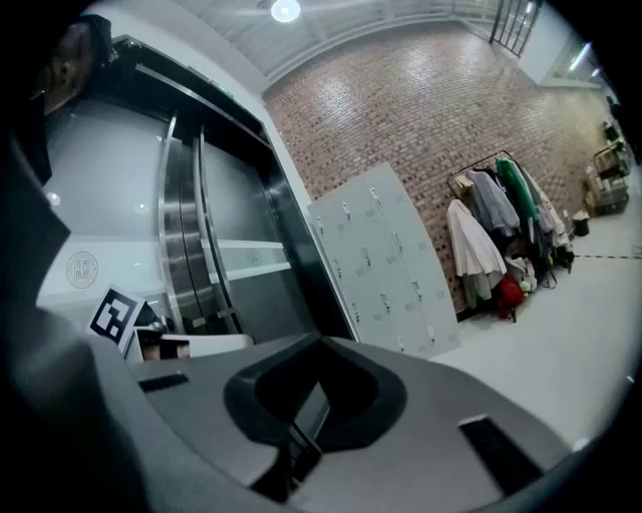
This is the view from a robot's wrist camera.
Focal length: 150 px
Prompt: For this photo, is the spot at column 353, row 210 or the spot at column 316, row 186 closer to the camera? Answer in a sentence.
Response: The spot at column 353, row 210 is closest.

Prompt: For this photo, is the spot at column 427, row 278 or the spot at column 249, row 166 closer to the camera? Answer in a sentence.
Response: The spot at column 427, row 278 is closest.

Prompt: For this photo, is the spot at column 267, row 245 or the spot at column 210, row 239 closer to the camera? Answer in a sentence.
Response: The spot at column 210, row 239 is closest.

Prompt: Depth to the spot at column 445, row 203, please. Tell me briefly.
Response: Roughly 1.34 metres.

